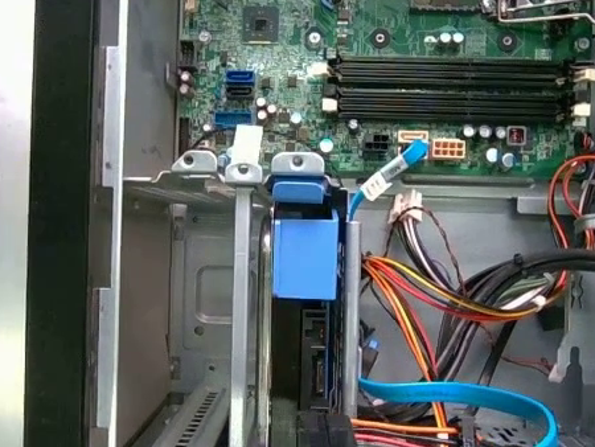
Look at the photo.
Prompt: What's the distance from my viewpoint to the motherboard @ x=422, y=54 (millimetres)? Roughly is fine.
Response: 311

Prompt: What's the distance from my viewpoint to the disk @ x=303, y=351 (millimetres)? Roughly is fine.
Response: 176

Prompt: What's the distance from my viewpoint to pixel x=187, y=169 (millimetres)? Roughly is fine.
Response: 172

Prompt: What's the distance from my viewpoint to pixel x=124, y=304 (millimetres)? Roughly is fine.
Response: 236

Prompt: What's the distance from my viewpoint to the metal drive cage @ x=213, y=306 (millimetres)? Roughly is fine.
Response: 326

Prompt: What's the distance from my viewpoint to pixel x=541, y=418 (millimetres)? Roughly is fine.
Response: 166

Prompt: Please tell me whether pixel x=42, y=345 or pixel x=452, y=82 is farther from the camera.
Response: pixel x=452, y=82

